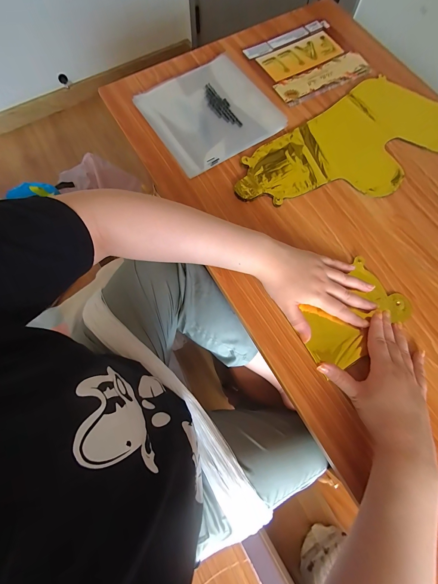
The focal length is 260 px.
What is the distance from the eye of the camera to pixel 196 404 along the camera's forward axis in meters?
0.52

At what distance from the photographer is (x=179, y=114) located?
0.48 meters

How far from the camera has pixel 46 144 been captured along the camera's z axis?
1.43 m

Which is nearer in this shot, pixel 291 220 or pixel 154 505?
pixel 154 505

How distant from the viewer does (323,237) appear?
1.355ft

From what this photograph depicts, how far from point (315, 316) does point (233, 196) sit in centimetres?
22.9

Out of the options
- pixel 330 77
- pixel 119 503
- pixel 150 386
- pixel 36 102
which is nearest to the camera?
pixel 119 503

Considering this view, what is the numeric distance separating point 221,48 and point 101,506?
716 millimetres

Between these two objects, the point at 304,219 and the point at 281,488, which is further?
the point at 281,488

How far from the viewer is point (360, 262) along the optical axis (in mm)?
390

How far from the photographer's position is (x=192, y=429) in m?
0.42

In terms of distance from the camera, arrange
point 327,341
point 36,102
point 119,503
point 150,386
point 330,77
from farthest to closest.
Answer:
1. point 36,102
2. point 330,77
3. point 150,386
4. point 327,341
5. point 119,503

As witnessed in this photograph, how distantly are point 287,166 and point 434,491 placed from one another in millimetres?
451

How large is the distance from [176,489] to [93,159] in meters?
1.12

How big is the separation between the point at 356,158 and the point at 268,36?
326 mm

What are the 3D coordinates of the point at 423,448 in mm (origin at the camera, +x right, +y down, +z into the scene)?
(207, 159, 265)

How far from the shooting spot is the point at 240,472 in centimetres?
47.7

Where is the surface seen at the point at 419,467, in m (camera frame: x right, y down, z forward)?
(0.199, 0.175, 0.260)

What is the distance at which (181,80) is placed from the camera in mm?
482

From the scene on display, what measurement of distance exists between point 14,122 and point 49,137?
0.19 metres

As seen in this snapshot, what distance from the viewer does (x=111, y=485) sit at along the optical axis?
0.731 feet

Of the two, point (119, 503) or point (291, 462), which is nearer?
point (119, 503)

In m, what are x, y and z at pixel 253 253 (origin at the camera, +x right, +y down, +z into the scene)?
(0.044, -0.049, 0.333)
